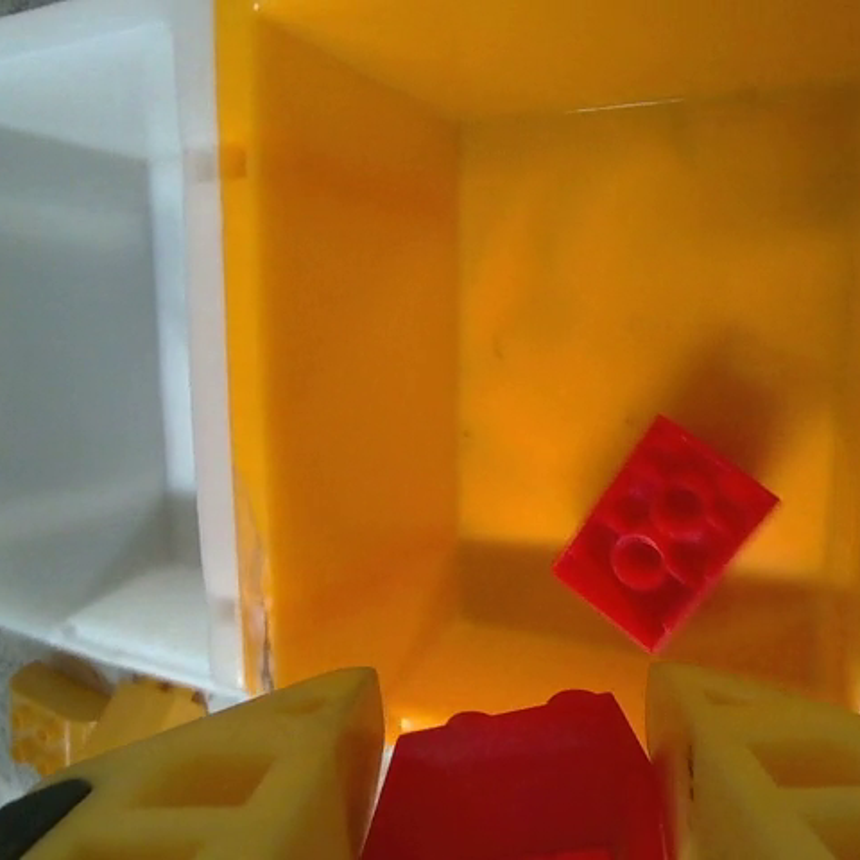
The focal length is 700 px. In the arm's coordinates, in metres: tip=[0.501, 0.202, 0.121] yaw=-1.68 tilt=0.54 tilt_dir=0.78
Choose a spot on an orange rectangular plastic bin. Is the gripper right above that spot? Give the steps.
Orange rectangular plastic bin: pixel (339, 359)
Spot straight below the gripper: (514, 696)
Error right in the picture: about -0.060 m
Error up in the picture: about 0.045 m
Picture right, in the arm's axes = (cos(yaw), sin(yaw)) = (cos(-1.68), sin(-1.68)) = (-0.109, -0.994)
Picture up, in the arm's axes = (-sin(yaw), cos(yaw)) = (0.994, -0.109)
Move = error right * picture right + error up * picture up = -0.060 * (-0.109, -0.994) + 0.045 * (0.994, -0.109) = (0.051, 0.055) m
Target = tip + move = (0.501, 0.202) + (0.051, 0.055) = (0.552, 0.257) m
Distance to move = sqrt(0.051^2 + 0.055^2) = 0.075 m
Lined up (within 0.02 m)? 0.075 >= 0.02, so no
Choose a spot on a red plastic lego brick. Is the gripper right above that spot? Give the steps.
Red plastic lego brick: pixel (506, 796)
Spot straight below the gripper: (514, 696)
Error right in the picture: about 0.006 m
Error up in the picture: about -0.003 m
Picture right, in the arm's axes = (cos(yaw), sin(yaw)) = (cos(-1.68), sin(-1.68)) = (-0.109, -0.994)
Picture up, in the arm's axes = (-sin(yaw), cos(yaw)) = (0.994, -0.109)
Move = error right * picture right + error up * picture up = 0.006 * (-0.109, -0.994) + (-0.003) * (0.994, -0.109) = (-0.004, -0.006) m
Target = tip + move = (0.501, 0.202) + (-0.004, -0.006) = (0.497, 0.196) m
Distance to move = sqrt((-0.004)^2 + (-0.006)^2) = 0.007 m
Lined up (within 0.02 m)? 0.007 < 0.02, so yes
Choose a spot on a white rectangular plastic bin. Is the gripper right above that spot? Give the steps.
White rectangular plastic bin: pixel (54, 359)
Spot straight below the gripper: (514, 696)
Error right in the picture: about -0.183 m
Error up in the picture: about 0.046 m
Picture right, in the arm's axes = (cos(yaw), sin(yaw)) = (cos(-1.68), sin(-1.68)) = (-0.109, -0.994)
Picture up, in the arm's axes = (-sin(yaw), cos(yaw)) = (0.994, -0.109)
Move = error right * picture right + error up * picture up = -0.183 * (-0.109, -0.994) + 0.046 * (0.994, -0.109) = (0.066, 0.177) m
Target = tip + move = (0.501, 0.202) + (0.066, 0.177) = (0.567, 0.379) m
Distance to move = sqrt(0.066^2 + 0.177^2) = 0.189 m
Lined up (within 0.02 m)? 0.189 >= 0.02, so no
